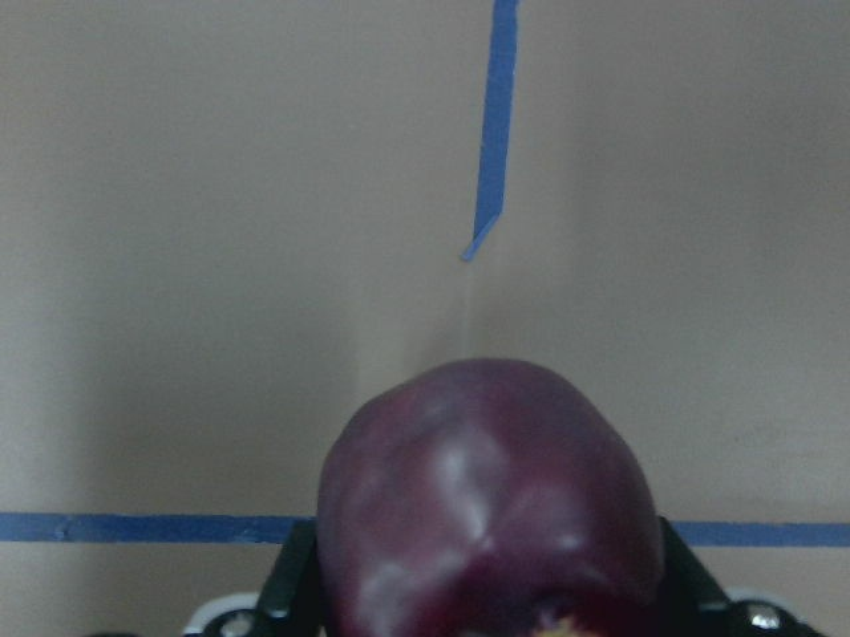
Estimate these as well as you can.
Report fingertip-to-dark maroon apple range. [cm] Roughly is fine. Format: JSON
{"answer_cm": 4}
